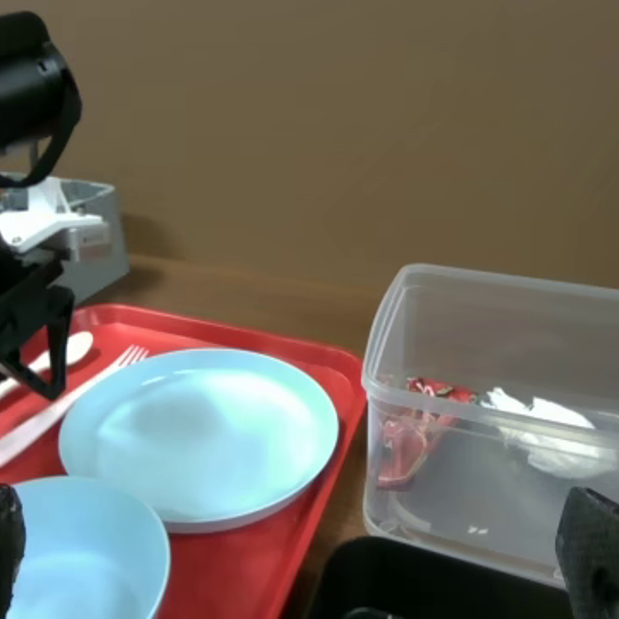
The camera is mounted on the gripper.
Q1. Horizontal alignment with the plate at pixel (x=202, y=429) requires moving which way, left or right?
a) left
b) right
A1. a

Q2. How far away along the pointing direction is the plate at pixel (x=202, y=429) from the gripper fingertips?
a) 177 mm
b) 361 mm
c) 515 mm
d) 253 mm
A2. d

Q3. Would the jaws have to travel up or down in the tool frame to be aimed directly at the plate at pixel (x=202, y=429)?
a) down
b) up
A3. a

